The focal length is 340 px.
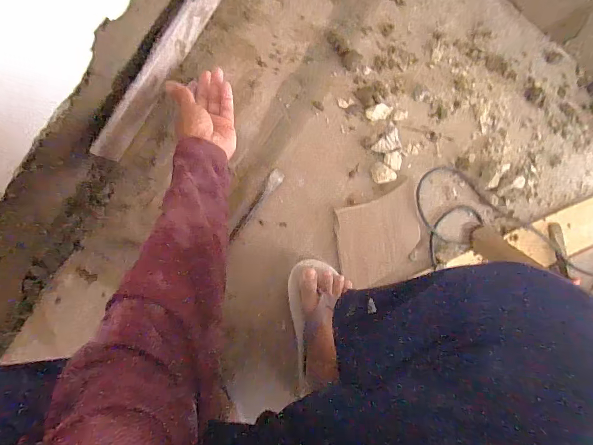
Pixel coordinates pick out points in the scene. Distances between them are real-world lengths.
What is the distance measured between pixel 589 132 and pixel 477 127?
209 millimetres

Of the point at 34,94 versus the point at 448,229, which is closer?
the point at 34,94

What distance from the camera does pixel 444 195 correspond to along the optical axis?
57.8 cm

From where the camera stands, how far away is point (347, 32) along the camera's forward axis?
0.532 m

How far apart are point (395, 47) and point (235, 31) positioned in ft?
0.839

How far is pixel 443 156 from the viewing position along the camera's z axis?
572 millimetres

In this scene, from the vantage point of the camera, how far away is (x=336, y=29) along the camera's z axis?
1.736 ft

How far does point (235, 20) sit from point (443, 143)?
384 mm

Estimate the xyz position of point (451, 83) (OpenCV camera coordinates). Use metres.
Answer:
(0.256, -0.232, 0.564)

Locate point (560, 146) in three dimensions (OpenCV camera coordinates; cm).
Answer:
(46.5, -13.4, 60.5)

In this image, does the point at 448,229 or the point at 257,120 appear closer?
the point at 257,120

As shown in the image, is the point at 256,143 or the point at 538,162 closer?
the point at 256,143

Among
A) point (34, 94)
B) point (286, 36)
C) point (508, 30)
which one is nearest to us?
point (34, 94)

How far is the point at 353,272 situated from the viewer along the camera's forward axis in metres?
0.559

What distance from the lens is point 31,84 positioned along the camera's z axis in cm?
37.1

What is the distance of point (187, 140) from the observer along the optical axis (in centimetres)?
39.5

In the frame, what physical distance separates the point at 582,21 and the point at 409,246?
1.471ft

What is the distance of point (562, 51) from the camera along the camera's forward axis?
0.573 meters

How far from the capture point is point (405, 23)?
0.542m

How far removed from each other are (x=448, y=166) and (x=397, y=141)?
0.345 feet

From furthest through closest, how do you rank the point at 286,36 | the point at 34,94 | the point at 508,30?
the point at 508,30 > the point at 286,36 > the point at 34,94

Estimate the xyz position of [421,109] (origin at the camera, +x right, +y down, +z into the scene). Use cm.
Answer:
(20.6, -18.8, 56.0)

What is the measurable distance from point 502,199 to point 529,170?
2.81 inches
